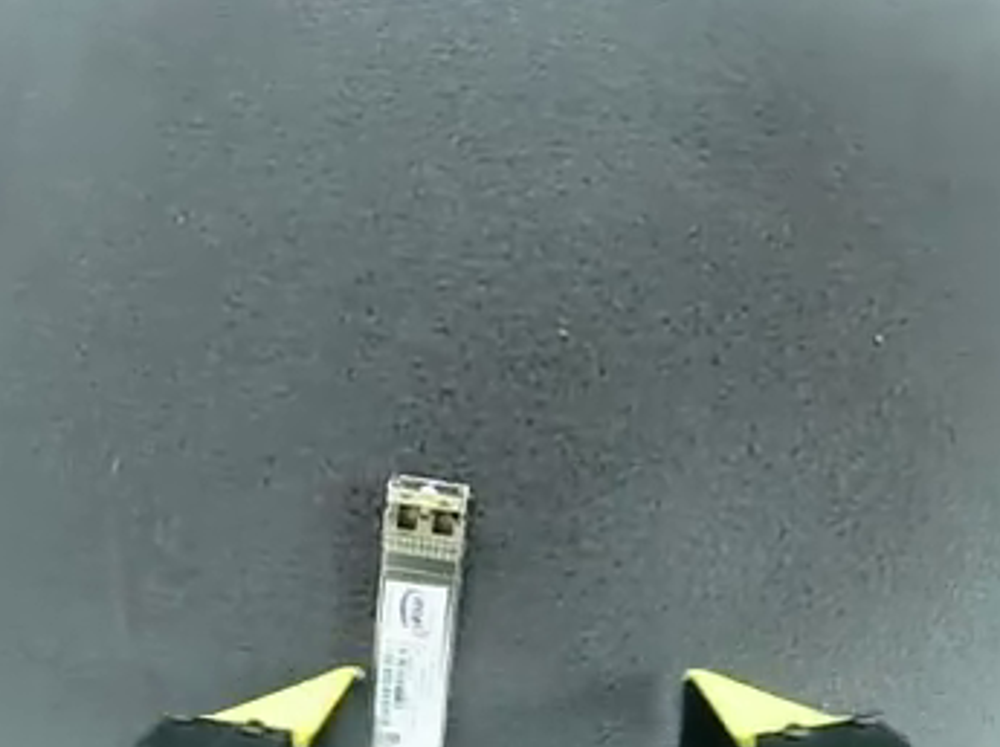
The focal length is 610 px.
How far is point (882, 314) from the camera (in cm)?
11.1
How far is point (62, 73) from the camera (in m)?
0.108
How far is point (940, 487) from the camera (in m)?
0.112
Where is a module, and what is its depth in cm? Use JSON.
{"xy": [413, 626], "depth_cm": 10.2}
